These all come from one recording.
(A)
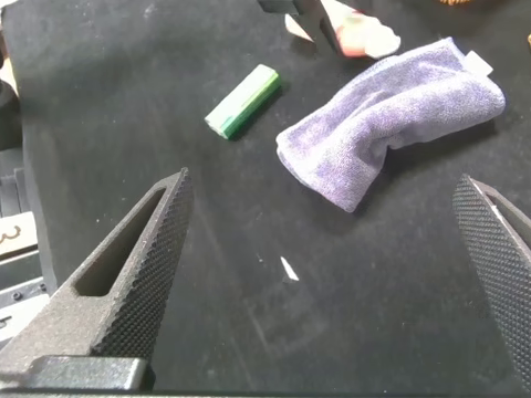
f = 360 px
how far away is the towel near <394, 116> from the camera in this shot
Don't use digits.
twenty-five centimetres
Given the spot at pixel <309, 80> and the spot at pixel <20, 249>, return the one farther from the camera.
the spot at pixel <20, 249>
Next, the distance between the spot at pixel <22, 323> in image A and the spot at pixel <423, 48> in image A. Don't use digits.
forty-six centimetres
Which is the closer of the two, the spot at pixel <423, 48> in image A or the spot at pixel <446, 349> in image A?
the spot at pixel <446, 349> in image A
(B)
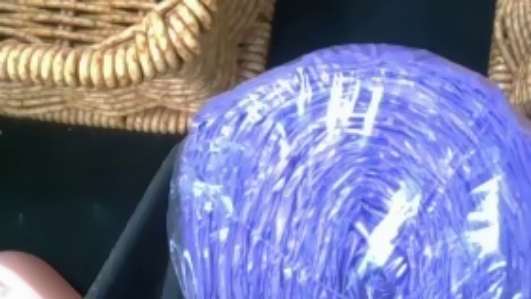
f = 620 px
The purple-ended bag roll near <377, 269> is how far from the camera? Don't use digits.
eight centimetres
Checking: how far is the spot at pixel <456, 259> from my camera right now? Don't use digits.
eight centimetres
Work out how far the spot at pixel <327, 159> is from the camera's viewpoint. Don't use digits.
nine centimetres
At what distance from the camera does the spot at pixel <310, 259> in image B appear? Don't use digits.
nine centimetres
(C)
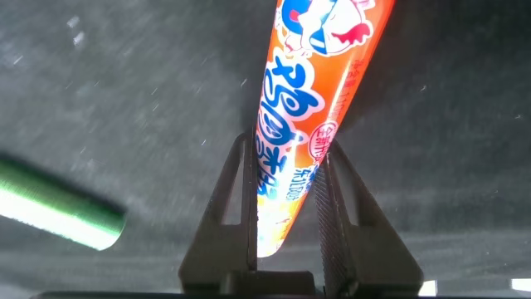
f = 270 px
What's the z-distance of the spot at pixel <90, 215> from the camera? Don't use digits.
seventeen centimetres
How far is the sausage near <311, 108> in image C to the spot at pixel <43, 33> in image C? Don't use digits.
nine centimetres
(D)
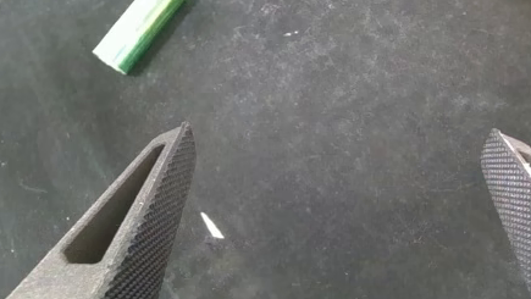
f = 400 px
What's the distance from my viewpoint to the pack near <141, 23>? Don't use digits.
thirty-two centimetres
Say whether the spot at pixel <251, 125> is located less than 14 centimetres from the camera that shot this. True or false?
false
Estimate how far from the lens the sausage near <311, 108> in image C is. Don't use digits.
seven centimetres
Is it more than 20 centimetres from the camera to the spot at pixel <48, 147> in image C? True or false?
false
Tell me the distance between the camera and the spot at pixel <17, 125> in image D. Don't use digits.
thirty-four centimetres
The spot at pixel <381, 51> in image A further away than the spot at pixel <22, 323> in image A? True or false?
false
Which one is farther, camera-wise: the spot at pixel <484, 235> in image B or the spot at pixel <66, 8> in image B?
the spot at pixel <66, 8> in image B
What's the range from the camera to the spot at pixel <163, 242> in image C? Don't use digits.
twenty-two centimetres
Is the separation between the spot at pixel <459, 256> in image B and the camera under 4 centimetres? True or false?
false
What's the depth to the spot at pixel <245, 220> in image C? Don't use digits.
eight centimetres
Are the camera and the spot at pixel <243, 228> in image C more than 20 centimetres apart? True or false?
false
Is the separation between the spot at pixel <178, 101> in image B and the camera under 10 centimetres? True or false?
false
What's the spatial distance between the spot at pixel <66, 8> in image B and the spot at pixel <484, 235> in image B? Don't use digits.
seventeen centimetres
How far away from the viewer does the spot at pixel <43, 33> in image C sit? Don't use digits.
nine centimetres
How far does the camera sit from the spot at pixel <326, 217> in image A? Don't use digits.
twenty-eight centimetres
